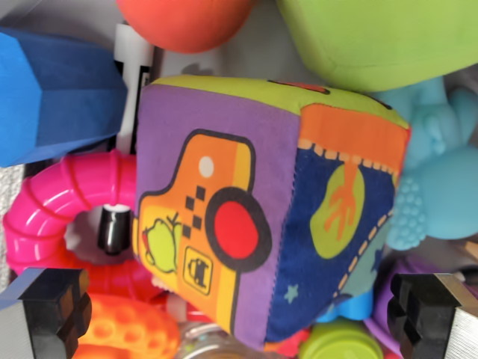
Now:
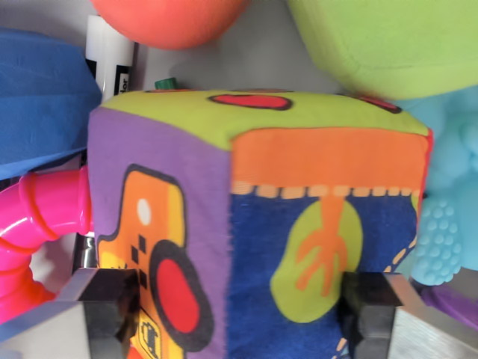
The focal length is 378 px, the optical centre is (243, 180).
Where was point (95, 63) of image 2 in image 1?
[122, 63]
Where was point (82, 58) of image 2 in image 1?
[111, 60]
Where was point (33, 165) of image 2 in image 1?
[72, 148]
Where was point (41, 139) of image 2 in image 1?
[81, 125]
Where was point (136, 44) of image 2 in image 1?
[155, 48]
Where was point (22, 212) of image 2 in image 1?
[64, 185]
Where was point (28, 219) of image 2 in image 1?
[69, 191]
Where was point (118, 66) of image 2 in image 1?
[141, 67]
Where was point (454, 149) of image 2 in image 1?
[419, 136]
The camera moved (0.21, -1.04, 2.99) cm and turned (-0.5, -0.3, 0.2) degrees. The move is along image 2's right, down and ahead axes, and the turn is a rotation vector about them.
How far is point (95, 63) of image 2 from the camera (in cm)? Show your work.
In image 1: (122, 63)
Lens distortion: small
With the camera's turn undone = (122, 63) rotated by (0.5, 0.3, -0.2) degrees = (123, 60)
Disparity in x = 123 - 95 = 28 px
Pixels from centre = 123 - 243 = -120 px
Depth = (focal length * move right - pixels from centre * move ahead) / disparity = (378 * 0.21 - (-120) * 2.99) / 28 = (79.38 - (-358.8)) / 28 = 438.18 / 28 = 15.6 cm
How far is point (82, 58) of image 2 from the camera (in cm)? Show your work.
In image 1: (111, 60)
Lens distortion: small
With the camera's turn undone = (111, 60) rotated by (0.5, 0.3, -0.2) degrees = (112, 57)
Disparity in x = 112 - 82 = 30 px
Pixels from centre = 112 - 243 = -131 px
Depth = (focal length * move right - pixels from centre * move ahead) / disparity = (378 * 0.21 - (-131) * 2.99) / 30 = (79.38 - (-391.69)) / 30 = 471.07 / 30 = 15.7 cm
